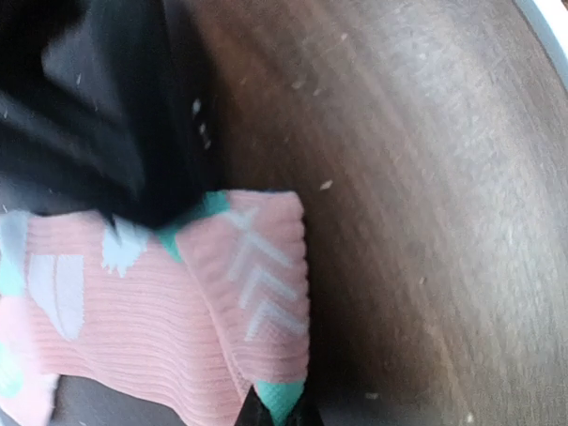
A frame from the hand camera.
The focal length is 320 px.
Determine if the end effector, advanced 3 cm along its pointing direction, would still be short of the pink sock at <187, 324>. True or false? False.
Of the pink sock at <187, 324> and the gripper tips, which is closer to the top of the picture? The pink sock at <187, 324> is nearer the top of the picture than the gripper tips.
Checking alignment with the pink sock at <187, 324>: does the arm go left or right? From what I can see, left.
